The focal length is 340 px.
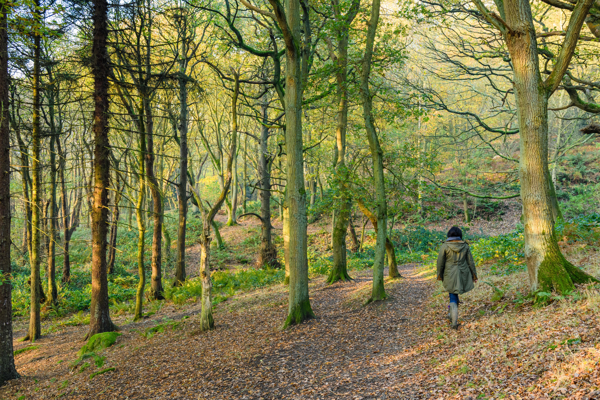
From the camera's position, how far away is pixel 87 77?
12.8m

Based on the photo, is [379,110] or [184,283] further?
[184,283]

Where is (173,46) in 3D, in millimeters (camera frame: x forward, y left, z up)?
(14945, 5558, 6734)

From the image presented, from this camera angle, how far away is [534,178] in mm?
5461

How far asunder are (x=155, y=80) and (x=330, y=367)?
425 inches

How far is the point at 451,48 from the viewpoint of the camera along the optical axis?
1210 centimetres

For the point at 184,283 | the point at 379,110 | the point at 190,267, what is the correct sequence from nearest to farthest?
the point at 379,110 → the point at 184,283 → the point at 190,267

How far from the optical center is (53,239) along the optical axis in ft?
26.5

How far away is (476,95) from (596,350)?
15.3m

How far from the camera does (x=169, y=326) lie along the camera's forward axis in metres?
9.73

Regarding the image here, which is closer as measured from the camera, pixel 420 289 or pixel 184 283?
pixel 420 289

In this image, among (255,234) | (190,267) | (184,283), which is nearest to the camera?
(184,283)

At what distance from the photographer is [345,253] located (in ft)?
40.7

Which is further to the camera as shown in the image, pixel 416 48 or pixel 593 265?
pixel 416 48

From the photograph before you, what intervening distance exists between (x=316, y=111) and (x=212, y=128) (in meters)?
10.5

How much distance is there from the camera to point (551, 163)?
17.6 metres

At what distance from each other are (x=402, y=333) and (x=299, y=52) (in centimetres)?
661

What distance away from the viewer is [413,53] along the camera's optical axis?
16641mm

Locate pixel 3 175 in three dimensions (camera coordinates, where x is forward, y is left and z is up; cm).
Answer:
(711, 617, 51)

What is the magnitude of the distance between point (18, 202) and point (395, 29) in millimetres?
27491

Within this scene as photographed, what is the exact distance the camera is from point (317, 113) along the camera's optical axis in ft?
50.1

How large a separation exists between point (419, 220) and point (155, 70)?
17.8 m

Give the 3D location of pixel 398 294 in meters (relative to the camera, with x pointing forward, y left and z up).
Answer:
(10.05, -2.90, -2.78)
